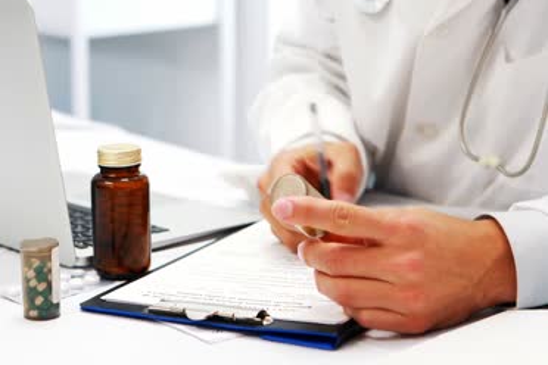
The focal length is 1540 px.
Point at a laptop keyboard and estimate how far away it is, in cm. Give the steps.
Location: (87, 227)
Edge pixels: (69, 222), (168, 230)
Size in the image = √((168 - 69)² + (230 - 222)²) = 99 px
Actual size ≈ 9.2 cm
Distance from the camera = focal length × actual size / size in the image = 1540 × 9.2 / 99 = 143.1 cm
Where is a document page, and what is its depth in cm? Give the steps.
Location: (237, 281)
Edge pixels: (105, 296), (341, 308)
Size in the image = √((341 - 105)² + (308 - 296)²) = 236 px
Actual size ≈ 19.8 cm
Distance from the camera = focal length × actual size / size in the image = 1540 × 19.8 / 236 = 129.2 cm
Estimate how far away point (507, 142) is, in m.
1.455
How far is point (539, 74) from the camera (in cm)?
140.9
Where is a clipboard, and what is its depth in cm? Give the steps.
Location: (226, 315)
Edge pixels: (81, 303), (364, 330)
Size in the image = √((364 - 81)² + (330 - 303)²) = 284 px
Actual size ≈ 22.1 cm
Distance from the camera = focal length × actual size / size in the image = 1540 × 22.1 / 284 = 119.8 cm
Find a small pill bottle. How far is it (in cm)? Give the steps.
Location: (120, 214)
Edge pixels: (120, 144), (121, 278)
Size in the image = √((121 - 120)² + (278 - 144)²) = 134 px
Actual size ≈ 11.3 cm
Distance from the camera = focal length × actual size / size in the image = 1540 × 11.3 / 134 = 129.9 cm
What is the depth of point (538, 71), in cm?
140.9
